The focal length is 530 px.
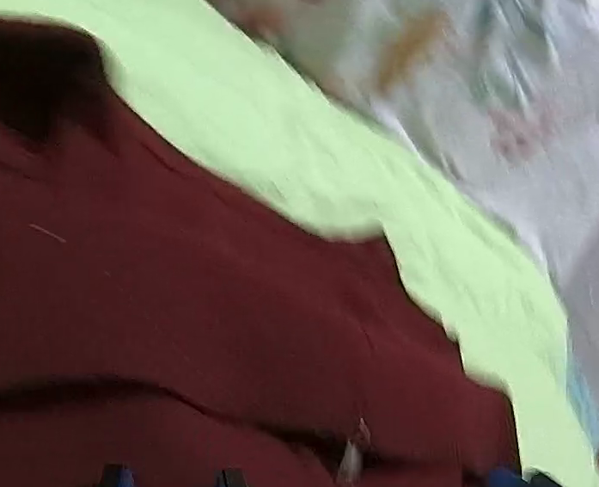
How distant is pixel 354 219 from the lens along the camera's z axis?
0.423m

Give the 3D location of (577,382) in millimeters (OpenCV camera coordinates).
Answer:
(1005, 423, 1648)

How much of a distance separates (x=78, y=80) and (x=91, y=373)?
0.401 ft

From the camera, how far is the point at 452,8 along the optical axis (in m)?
0.528

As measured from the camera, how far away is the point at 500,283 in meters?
0.675

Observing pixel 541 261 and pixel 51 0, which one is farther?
pixel 541 261

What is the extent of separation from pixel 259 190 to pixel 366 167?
0.588 feet

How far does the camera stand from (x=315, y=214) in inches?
15.32

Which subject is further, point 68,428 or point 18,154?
point 18,154

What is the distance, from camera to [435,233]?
55.4cm

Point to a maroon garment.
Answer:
[15, 328]

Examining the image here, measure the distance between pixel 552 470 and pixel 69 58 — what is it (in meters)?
0.585

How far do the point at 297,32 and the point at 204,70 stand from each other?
15.9 centimetres

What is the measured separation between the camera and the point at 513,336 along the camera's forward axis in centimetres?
63.3

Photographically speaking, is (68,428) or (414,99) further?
(414,99)

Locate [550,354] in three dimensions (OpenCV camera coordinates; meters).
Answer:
(0.403, 0.151, 0.757)

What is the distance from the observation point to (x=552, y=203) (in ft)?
2.737

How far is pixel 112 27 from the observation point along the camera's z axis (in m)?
0.300
